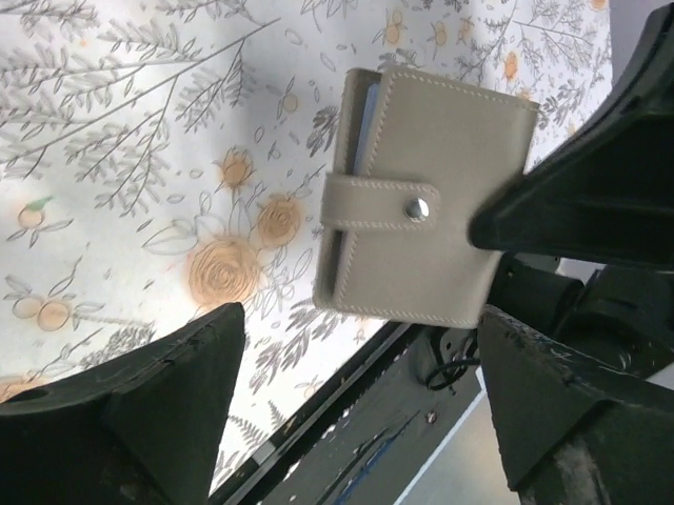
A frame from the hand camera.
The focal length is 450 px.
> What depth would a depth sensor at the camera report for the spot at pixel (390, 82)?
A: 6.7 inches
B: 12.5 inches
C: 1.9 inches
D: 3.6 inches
A
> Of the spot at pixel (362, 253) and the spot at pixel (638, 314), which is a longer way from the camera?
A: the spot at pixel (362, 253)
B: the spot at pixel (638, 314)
B
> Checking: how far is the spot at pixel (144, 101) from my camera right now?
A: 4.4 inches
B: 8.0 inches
B
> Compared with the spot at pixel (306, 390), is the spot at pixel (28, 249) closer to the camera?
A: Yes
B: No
A
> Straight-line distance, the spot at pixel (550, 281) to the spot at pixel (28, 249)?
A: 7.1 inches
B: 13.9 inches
B
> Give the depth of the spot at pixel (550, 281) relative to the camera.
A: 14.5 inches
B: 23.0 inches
A
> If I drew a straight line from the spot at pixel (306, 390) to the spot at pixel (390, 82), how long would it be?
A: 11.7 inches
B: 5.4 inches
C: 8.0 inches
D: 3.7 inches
C
